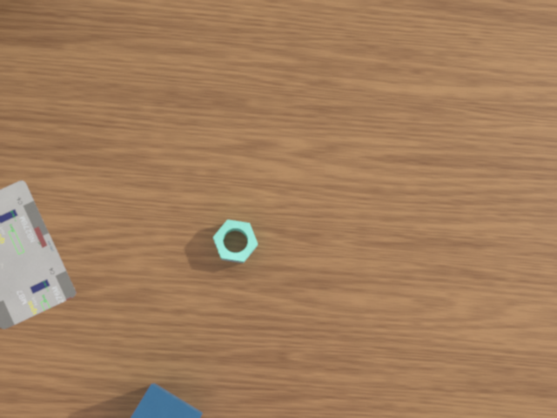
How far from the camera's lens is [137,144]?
2.522 feet

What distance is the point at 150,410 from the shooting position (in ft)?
2.325

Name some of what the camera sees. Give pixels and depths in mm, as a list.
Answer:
- nut [241,228]: 750 mm

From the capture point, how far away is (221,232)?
749mm

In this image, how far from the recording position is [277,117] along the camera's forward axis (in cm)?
77.6

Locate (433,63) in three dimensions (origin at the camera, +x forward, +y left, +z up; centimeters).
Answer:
(78.8, -10.8, 10.1)

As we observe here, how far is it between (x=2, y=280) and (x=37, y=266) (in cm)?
2.5

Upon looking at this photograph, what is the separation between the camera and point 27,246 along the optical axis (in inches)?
29.69

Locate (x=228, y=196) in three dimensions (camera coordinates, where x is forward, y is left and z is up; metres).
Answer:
(0.767, 0.034, 0.009)

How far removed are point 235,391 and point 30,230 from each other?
173mm

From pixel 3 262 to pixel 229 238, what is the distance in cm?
15.0

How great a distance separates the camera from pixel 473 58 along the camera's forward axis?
789mm

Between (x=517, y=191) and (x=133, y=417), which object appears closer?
(x=133, y=417)

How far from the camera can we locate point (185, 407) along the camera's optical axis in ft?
2.329

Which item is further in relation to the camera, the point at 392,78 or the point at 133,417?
the point at 392,78

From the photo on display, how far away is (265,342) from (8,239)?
7.25 inches

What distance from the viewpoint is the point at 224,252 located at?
74.8 cm
